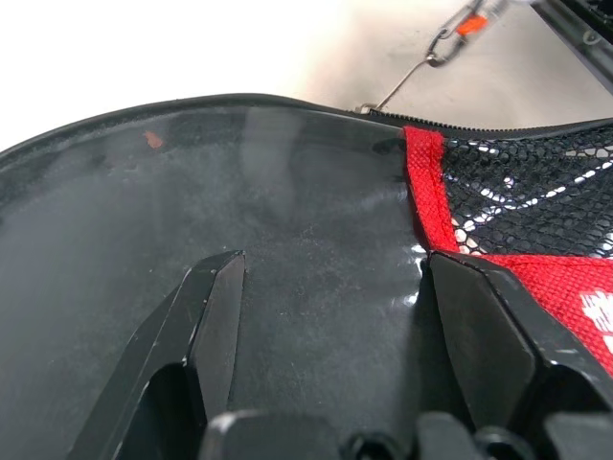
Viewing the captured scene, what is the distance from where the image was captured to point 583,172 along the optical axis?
0.406 ft

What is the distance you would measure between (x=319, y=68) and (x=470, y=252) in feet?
0.38

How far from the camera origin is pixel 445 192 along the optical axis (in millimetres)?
117

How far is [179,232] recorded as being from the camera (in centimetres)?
11.2

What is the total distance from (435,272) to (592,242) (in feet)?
0.16

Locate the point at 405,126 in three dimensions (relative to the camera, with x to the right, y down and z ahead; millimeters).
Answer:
(34, -36, 132)

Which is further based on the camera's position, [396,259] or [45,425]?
[396,259]

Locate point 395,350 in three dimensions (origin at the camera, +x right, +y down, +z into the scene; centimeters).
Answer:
(2.2, 2.9, 9.4)

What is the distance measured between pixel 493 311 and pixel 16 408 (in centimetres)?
10.1

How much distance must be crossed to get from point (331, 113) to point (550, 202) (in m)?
0.08

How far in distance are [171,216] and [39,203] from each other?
1.39 inches

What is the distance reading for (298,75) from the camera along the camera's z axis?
0.17 metres

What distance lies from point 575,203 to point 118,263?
137mm

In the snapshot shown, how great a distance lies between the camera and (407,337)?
0.314 feet

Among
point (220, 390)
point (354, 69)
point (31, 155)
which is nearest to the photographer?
point (220, 390)

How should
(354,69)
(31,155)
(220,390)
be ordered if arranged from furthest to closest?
(354,69), (31,155), (220,390)

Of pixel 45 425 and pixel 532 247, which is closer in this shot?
pixel 45 425

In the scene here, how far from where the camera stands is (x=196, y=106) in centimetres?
11.7

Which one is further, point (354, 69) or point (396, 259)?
point (354, 69)

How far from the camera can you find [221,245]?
0.11 m

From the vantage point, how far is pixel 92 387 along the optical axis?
86mm

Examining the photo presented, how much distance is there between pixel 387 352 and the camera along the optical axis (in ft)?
0.31

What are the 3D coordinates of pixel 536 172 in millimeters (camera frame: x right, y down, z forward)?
(74, -19, 122)
